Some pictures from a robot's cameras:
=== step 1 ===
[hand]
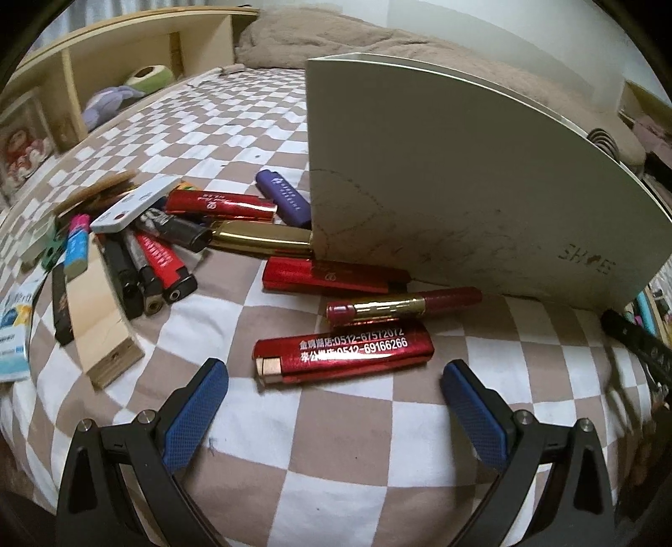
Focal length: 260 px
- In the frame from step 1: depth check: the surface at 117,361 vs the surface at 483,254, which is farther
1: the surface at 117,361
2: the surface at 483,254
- 2
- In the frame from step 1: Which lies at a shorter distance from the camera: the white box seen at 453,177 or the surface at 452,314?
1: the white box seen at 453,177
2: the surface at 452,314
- 1
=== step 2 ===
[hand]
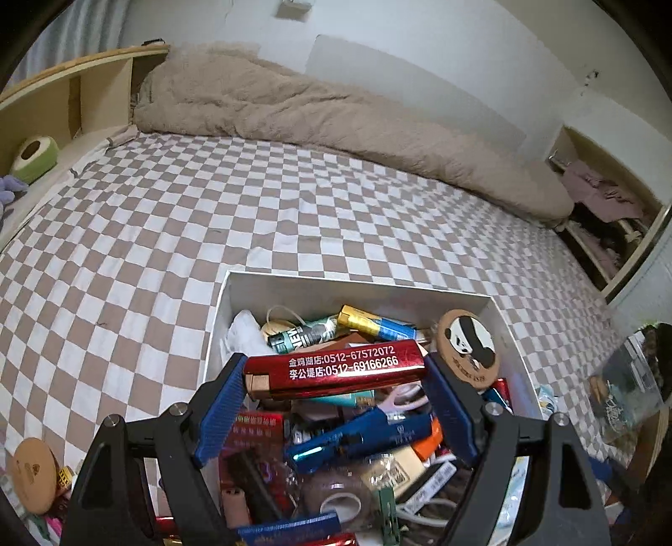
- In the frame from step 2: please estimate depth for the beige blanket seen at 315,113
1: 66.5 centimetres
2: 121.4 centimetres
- 1
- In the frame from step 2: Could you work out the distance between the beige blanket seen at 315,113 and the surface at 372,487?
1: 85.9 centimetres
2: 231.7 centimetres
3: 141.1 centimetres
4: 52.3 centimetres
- 1
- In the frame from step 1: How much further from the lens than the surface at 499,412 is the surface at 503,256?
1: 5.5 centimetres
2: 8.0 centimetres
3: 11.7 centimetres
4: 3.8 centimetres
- 1
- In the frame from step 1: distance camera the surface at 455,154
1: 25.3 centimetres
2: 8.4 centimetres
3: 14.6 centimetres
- 2
